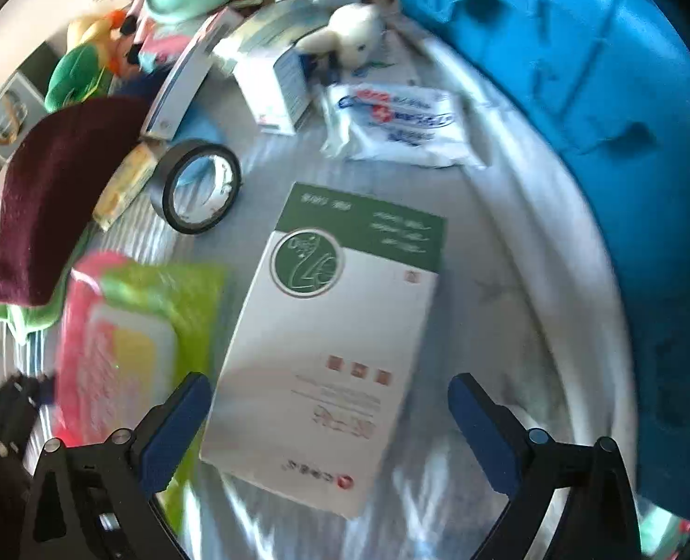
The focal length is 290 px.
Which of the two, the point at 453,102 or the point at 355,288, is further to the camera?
the point at 453,102

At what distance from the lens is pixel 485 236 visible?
0.155m

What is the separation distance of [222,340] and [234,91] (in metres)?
0.213

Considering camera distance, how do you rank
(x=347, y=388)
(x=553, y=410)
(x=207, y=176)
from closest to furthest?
(x=347, y=388) < (x=553, y=410) < (x=207, y=176)

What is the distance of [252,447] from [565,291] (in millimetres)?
181

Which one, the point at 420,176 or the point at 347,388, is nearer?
the point at 347,388

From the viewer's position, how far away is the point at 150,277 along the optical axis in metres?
0.136

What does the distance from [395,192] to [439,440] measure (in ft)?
0.466

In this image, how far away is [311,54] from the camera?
165 mm

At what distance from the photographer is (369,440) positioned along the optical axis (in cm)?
9.6

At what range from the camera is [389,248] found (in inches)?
4.68

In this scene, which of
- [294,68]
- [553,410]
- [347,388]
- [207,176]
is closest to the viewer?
[347,388]

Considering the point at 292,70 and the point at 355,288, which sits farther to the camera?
the point at 292,70

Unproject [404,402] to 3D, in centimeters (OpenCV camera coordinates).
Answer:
(3.1, 6.1, 13.3)

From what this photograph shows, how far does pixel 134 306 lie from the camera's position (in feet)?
0.433

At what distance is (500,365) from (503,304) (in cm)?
3.4

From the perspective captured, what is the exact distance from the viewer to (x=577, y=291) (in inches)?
5.12

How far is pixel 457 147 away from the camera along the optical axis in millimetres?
159

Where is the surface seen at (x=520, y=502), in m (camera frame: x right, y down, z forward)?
(0.041, 0.049, 0.041)

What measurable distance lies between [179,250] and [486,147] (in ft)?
0.697

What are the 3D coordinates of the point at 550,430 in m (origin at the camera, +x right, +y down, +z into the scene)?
(0.123, 0.086, 0.120)

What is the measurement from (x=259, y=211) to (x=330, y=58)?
0.137m

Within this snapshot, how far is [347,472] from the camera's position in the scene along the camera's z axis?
0.092 m
